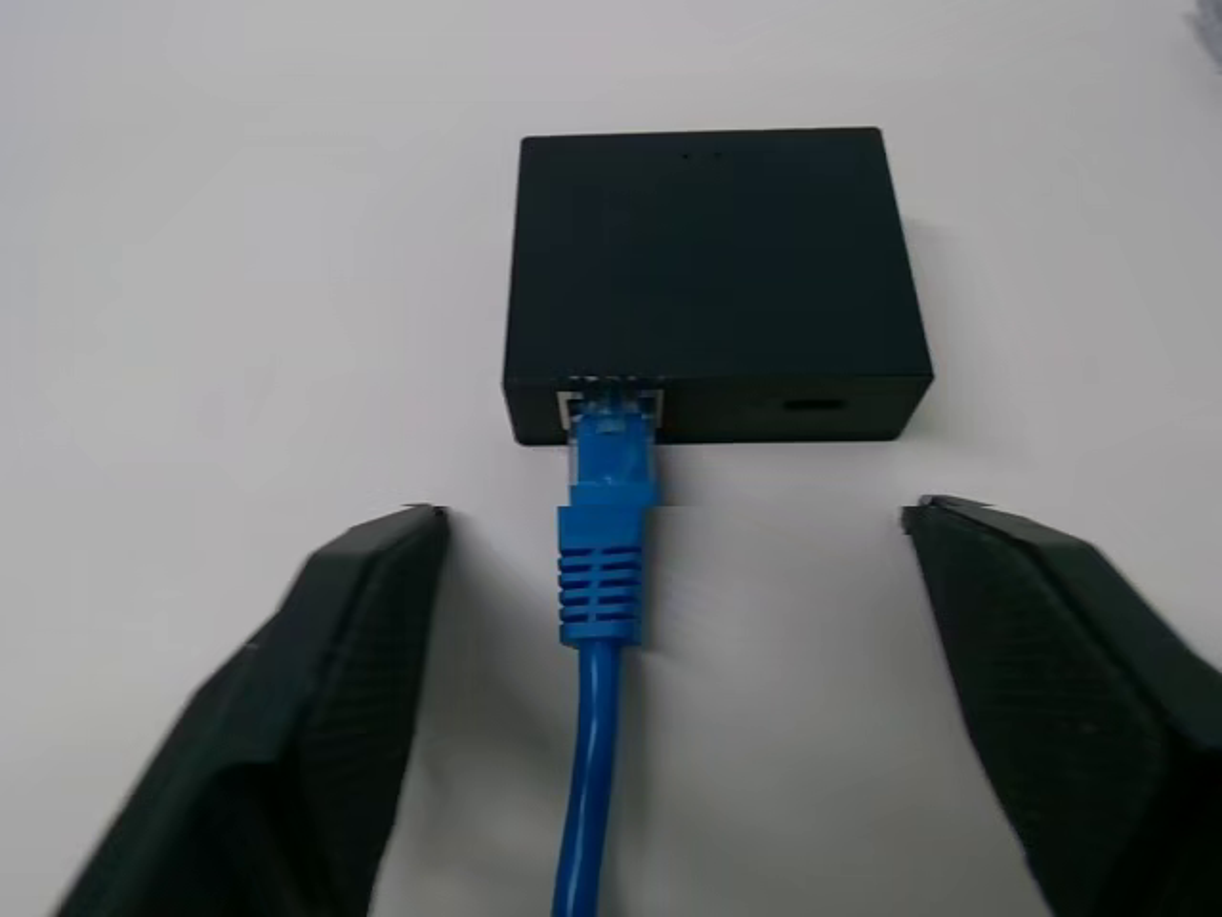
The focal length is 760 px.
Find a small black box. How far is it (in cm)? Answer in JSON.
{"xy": [722, 272], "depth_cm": 10.1}
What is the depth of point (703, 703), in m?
0.094
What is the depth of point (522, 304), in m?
0.099
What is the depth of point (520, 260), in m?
0.102
